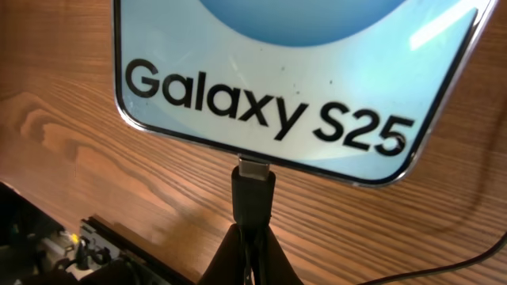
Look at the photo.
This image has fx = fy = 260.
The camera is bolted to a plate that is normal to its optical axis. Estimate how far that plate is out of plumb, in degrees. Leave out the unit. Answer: 63
